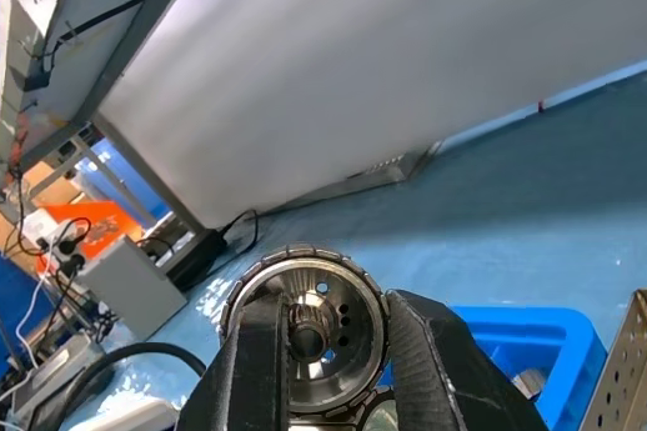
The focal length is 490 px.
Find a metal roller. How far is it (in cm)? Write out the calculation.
Position in the image: (337, 305)
Edge pixels: (254, 263), (372, 388)
Size in the image = √((372 - 254)² + (388 - 263)²) = 172 px
Real size ≈ 3.6 cm
Depth = focal length × real size / size in the image = 490 × 3.6 / 172 = 10.3 cm
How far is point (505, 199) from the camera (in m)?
0.51
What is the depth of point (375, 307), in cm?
10.3
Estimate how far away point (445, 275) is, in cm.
47.2
